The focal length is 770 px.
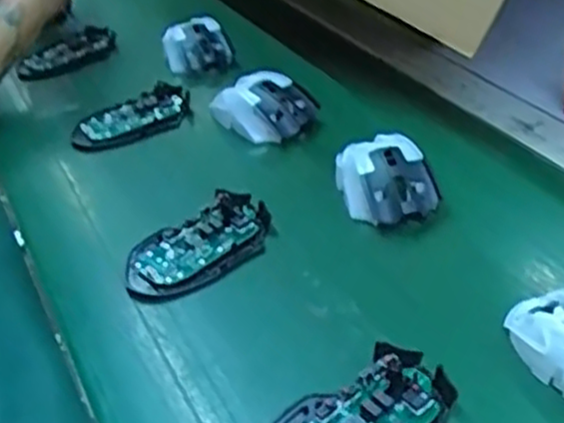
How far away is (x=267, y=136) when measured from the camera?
2.204 ft

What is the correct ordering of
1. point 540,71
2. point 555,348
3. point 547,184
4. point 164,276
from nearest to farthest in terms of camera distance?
point 555,348, point 164,276, point 547,184, point 540,71

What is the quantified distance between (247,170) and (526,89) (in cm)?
28.0

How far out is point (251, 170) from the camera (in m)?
0.648

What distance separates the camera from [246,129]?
0.678 metres

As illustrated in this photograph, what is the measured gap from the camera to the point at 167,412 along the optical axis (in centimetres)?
44.5

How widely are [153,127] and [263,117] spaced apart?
0.108 meters

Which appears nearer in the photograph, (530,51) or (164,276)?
(164,276)

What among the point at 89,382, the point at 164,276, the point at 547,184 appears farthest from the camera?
the point at 547,184

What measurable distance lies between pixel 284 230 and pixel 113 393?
0.571ft

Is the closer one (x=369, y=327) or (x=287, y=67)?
(x=369, y=327)

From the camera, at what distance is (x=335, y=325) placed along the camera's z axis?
48.8cm

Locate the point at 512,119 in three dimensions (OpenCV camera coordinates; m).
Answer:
(0.206, -0.082, 0.677)

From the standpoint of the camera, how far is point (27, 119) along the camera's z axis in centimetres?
73.4

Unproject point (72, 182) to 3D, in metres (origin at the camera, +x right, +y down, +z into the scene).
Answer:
(-0.178, -0.025, 0.659)

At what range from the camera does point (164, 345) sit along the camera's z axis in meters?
0.488

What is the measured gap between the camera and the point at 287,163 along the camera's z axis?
65.1 cm

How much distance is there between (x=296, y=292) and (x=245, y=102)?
9.05 inches

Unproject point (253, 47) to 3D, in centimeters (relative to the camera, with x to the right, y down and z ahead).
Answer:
(-3.0, -17.2, 80.3)

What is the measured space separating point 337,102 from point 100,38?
0.312 meters

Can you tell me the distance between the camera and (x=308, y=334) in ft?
1.590

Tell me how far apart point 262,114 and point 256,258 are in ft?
0.563

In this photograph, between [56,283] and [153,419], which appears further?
[56,283]
